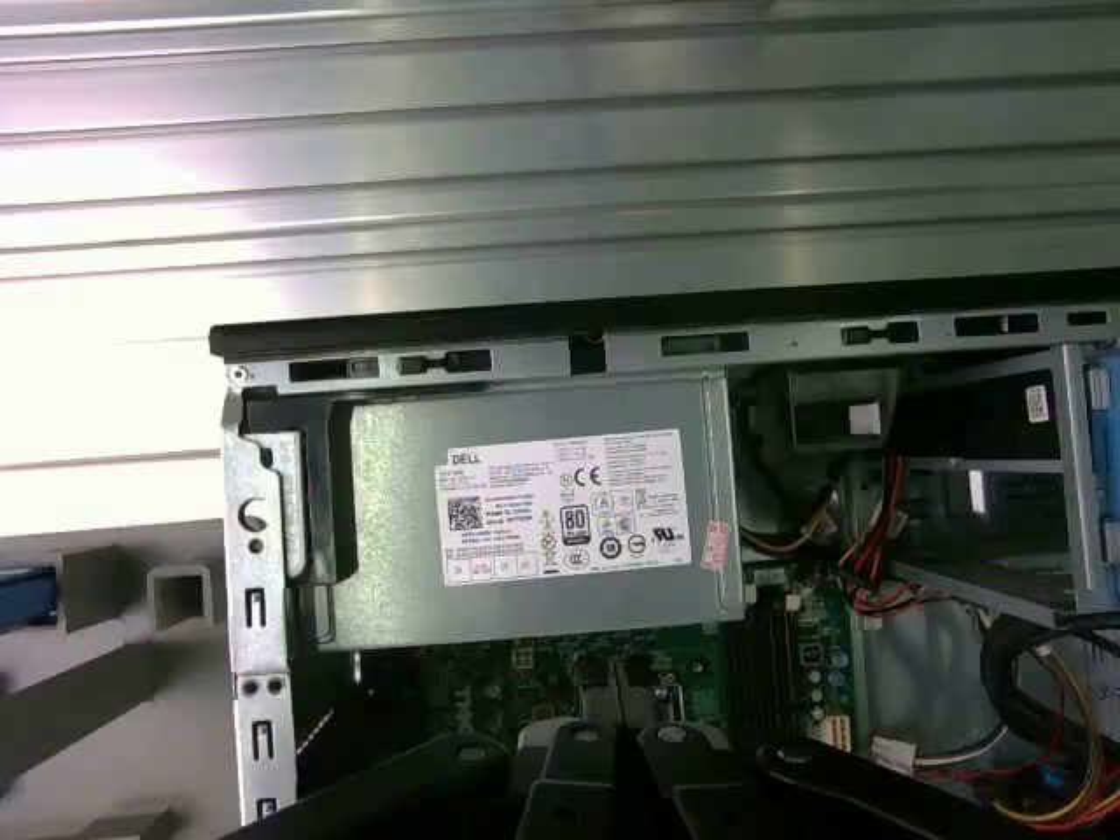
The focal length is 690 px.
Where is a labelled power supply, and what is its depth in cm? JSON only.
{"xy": [525, 508], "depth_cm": 21.6}
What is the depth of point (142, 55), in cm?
37.7
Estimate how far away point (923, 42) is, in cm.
38.6
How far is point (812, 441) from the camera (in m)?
0.222
